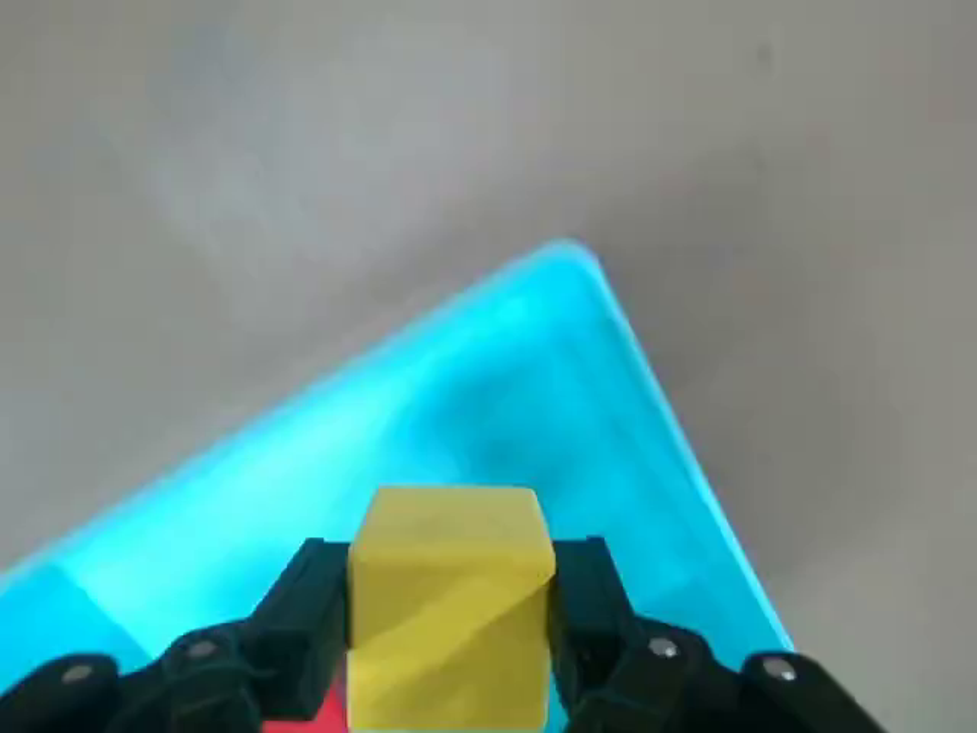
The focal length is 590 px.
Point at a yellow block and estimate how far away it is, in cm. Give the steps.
Pixel: (452, 565)
Edge pixels: (351, 608), (545, 608)
Size in pixels = 545 - 351 = 194 px
True size ≈ 4.1 cm
Distance from the camera = focal length * true size / size in pixels = 590 * 4.1 / 194 = 12.5 cm
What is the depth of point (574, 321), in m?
0.288
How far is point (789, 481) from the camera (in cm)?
34.9
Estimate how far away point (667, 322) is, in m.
0.315
